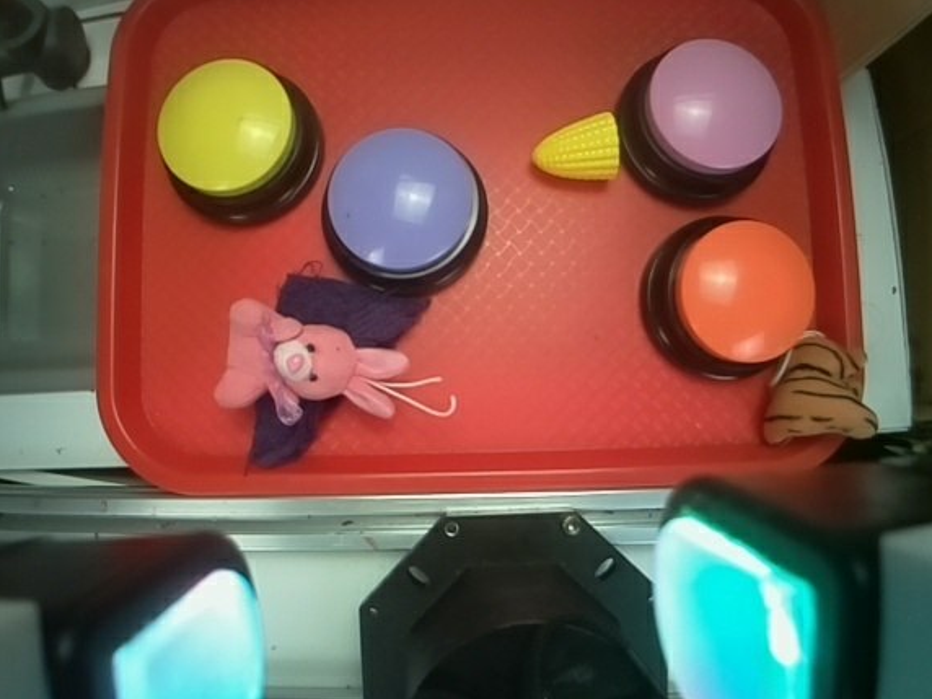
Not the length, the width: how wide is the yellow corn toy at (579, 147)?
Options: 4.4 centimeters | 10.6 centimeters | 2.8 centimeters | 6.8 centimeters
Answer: 2.8 centimeters
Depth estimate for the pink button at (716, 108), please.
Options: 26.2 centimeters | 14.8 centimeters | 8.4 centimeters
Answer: 26.2 centimeters
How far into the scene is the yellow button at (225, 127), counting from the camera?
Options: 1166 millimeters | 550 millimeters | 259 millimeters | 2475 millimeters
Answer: 259 millimeters
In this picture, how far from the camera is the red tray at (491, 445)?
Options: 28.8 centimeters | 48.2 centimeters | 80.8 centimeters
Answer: 28.8 centimeters
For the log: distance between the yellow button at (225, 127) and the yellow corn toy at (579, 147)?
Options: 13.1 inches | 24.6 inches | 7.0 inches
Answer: 7.0 inches
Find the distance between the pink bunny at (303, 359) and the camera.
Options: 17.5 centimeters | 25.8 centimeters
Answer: 25.8 centimeters
